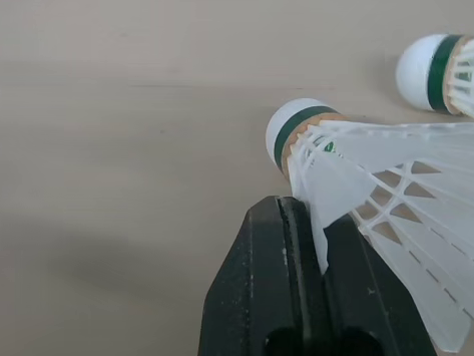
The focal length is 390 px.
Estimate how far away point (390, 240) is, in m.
0.113
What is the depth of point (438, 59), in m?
0.144
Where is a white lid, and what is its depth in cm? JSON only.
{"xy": [413, 67], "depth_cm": 15.0}
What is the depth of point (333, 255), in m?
0.064
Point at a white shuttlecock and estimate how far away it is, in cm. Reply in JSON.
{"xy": [453, 201], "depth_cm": 10.8}
